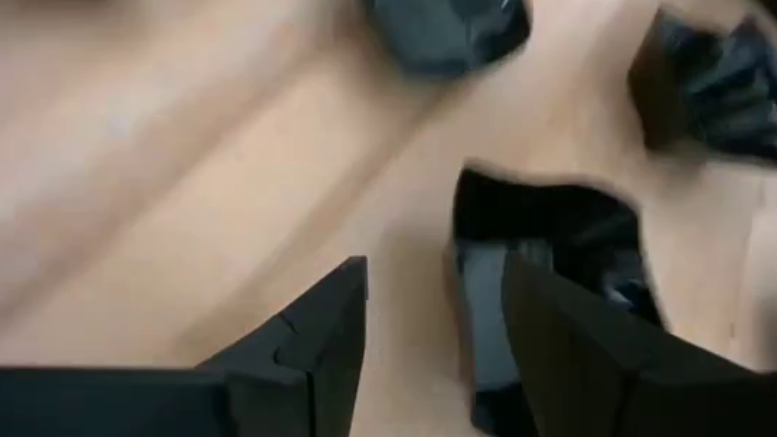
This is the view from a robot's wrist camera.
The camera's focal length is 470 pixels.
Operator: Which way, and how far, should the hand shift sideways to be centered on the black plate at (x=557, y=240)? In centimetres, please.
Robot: 4.9 cm right
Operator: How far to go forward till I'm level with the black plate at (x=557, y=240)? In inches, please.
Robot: 2.0 in
